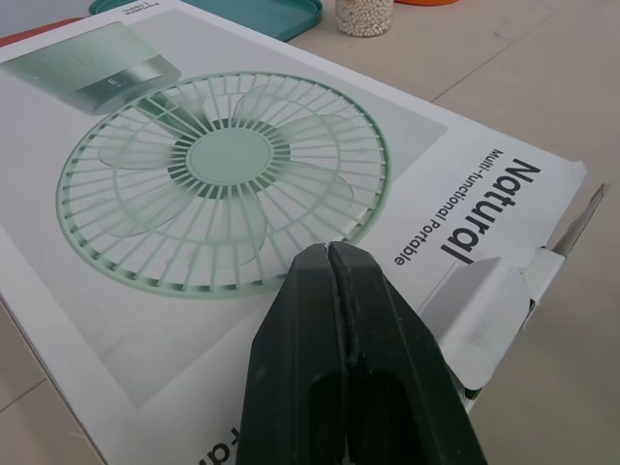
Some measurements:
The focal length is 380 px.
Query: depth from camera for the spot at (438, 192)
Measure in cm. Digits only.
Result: 12.3
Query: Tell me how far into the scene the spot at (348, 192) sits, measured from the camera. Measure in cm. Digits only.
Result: 12.3
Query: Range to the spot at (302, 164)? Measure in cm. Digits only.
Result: 13.1
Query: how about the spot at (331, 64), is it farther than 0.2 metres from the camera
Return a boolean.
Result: false
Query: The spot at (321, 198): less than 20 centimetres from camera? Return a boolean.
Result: true
